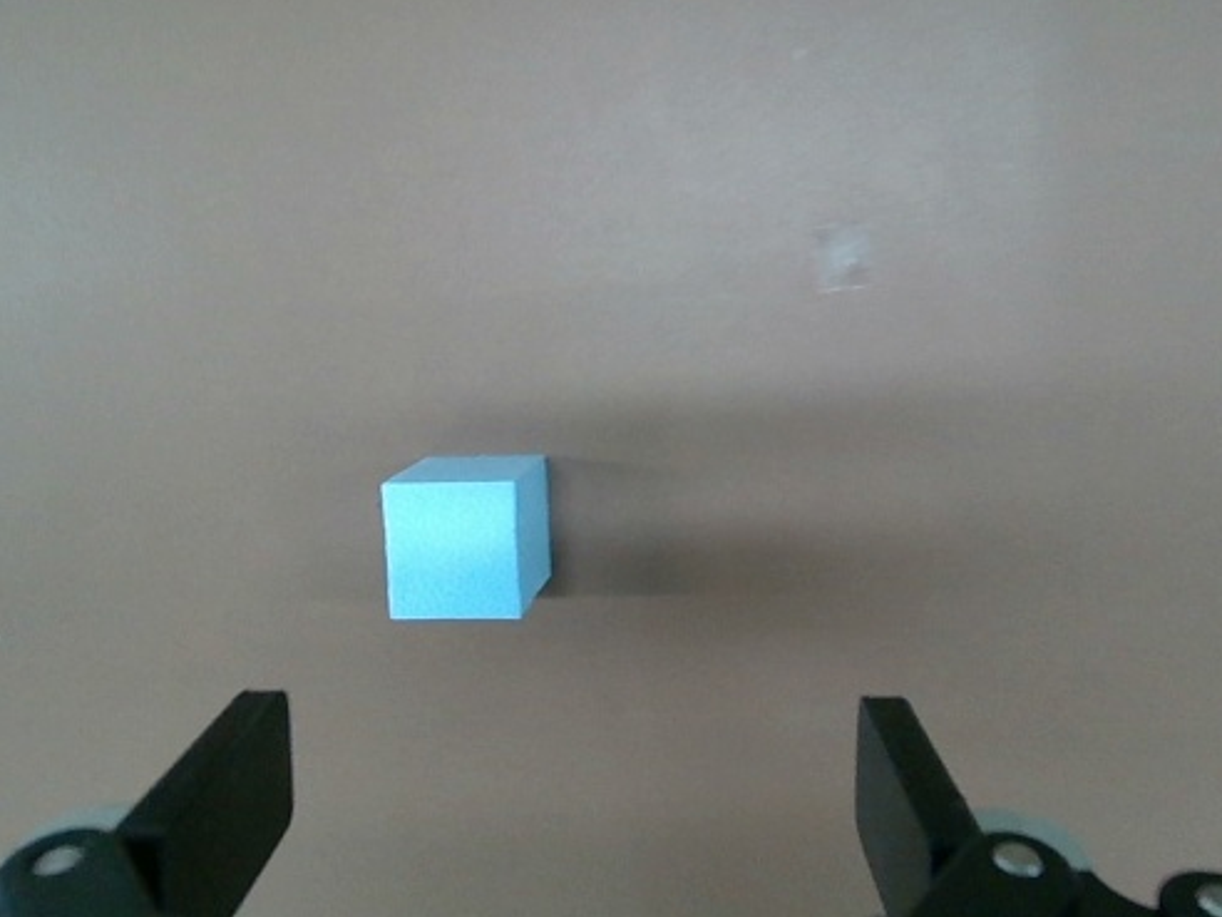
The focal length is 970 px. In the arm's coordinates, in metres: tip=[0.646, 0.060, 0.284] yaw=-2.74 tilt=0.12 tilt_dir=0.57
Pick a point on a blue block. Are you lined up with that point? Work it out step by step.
Blue block: at (463, 515)
Spot straight below the gripper: (691, 414)
Error right in the picture ≈ -0.093 m
Error up in the picture ≈ -0.032 m
Picture right, in the arm's axes = (cos(yaw), sin(yaw)) = (cos(-2.74), sin(-2.74)) = (-0.920, -0.391)
Picture up, in the arm's axes = (-sin(yaw), cos(yaw)) = (0.391, -0.920)
Move = error right × picture right + error up × picture up = -0.093 × (-0.920, -0.391) + (-0.032) × (0.391, -0.920) = (0.073, 0.066) m
Target = tip + move = (0.646, 0.060) + (0.073, 0.066) = (0.719, 0.126) m
Distance to move = √(0.073² + 0.066²) = 0.098 m
Lined up (within 0.02 m)? 0.098 ≥ 0.02, so no
